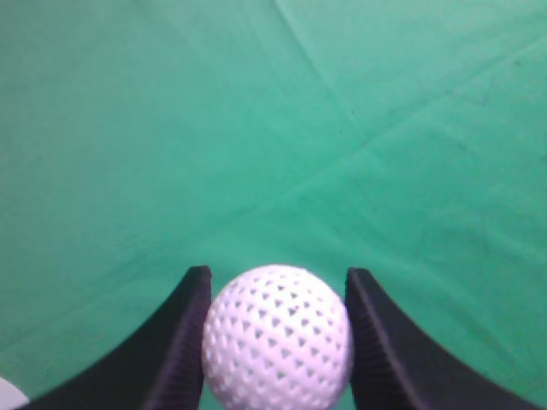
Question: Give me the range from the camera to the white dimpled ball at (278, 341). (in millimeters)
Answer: 95 millimeters

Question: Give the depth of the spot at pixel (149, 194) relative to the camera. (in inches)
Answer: 11.9 inches

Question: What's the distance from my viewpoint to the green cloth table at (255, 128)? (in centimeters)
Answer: 30.7 centimeters

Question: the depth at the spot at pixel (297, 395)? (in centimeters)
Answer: 9.4 centimeters

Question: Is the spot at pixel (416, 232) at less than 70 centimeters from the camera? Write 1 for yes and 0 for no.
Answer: 1

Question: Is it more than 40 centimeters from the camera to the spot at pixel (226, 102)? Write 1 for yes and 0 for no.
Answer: 0

